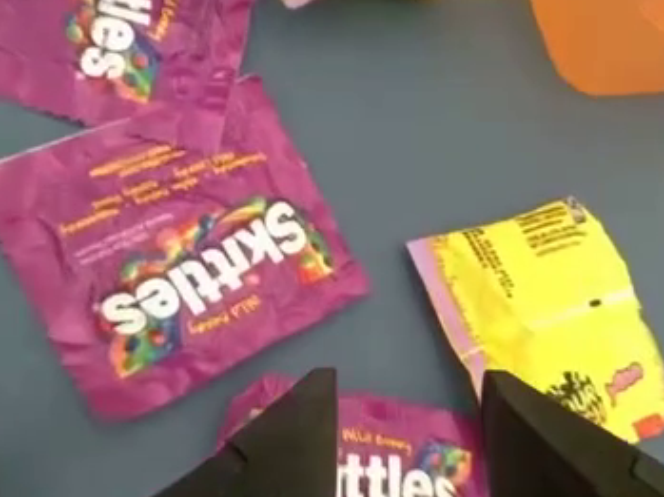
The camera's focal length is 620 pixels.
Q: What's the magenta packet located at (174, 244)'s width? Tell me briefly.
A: The magenta packet located at (174, 244) is approximately 8.1 centimetres in width.
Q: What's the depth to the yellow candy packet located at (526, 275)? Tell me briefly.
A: Along the camera's viewing axis, the yellow candy packet located at (526, 275) is 19.2 centimetres out.
